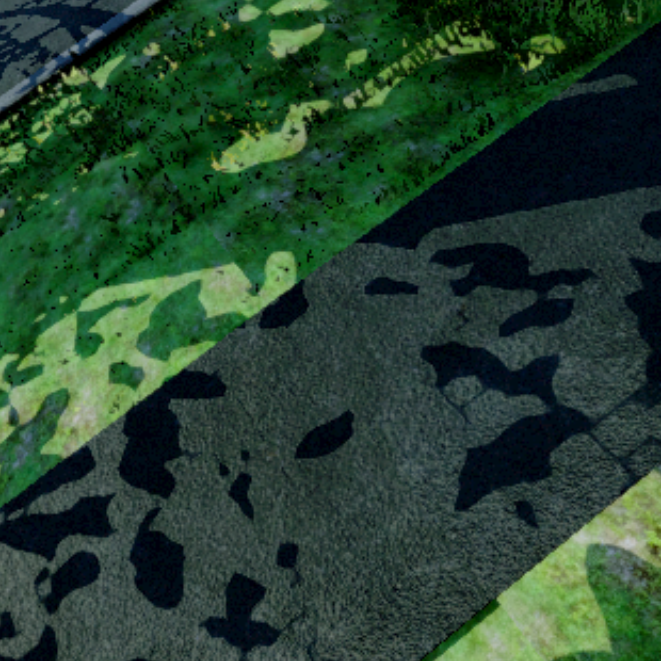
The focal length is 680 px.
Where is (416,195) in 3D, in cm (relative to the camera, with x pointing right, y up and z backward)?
(33, 53, -260)

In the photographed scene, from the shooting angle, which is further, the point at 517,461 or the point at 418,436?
the point at 418,436

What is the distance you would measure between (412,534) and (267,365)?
0.77 m

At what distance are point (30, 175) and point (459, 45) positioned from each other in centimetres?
238

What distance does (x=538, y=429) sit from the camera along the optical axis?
1.97m

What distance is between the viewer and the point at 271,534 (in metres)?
2.06

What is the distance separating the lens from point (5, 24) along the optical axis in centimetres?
499

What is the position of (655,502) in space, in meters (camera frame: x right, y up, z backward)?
(0.82, -0.43, -1.79)

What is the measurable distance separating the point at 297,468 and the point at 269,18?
8.85 feet

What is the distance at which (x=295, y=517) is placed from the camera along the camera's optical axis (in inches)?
81.2

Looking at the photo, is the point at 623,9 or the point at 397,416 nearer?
the point at 397,416

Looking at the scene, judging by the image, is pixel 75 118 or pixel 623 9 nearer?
pixel 623 9

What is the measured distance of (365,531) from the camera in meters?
1.97

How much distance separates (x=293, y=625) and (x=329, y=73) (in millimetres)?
2431

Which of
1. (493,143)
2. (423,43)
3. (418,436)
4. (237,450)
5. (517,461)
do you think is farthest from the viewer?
(423,43)

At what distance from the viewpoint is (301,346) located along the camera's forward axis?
93.3 inches

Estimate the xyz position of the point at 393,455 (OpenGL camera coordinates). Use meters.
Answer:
(0.18, -0.36, -2.06)

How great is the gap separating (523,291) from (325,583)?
1.08m

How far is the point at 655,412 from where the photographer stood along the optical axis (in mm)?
1895

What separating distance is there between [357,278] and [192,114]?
1.57m

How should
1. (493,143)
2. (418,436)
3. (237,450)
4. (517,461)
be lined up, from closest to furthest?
(517,461), (418,436), (237,450), (493,143)

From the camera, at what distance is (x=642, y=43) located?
265cm

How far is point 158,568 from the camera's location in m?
2.13
